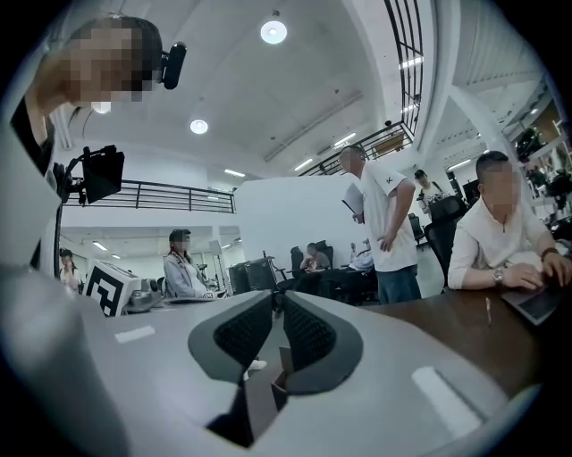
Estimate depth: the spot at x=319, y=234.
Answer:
262 cm
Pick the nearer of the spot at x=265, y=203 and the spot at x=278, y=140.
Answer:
the spot at x=265, y=203
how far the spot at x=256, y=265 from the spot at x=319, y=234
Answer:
151 cm
